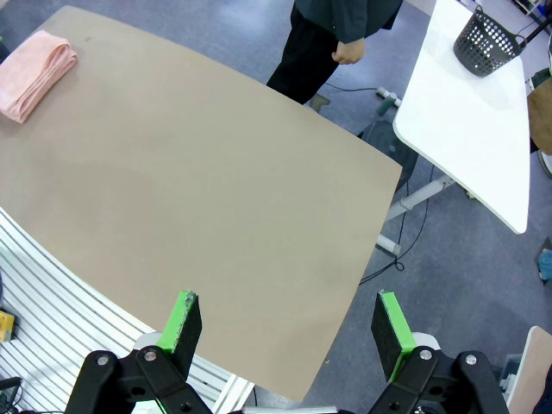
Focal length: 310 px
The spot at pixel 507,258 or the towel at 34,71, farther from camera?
spot at pixel 507,258

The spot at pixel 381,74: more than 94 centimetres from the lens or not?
Yes.

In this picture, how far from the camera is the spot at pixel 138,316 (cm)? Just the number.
53

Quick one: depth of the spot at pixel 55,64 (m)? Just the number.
0.62

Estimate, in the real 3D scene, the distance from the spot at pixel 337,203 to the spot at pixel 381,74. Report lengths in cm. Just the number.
175

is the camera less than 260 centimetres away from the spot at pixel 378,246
Yes.

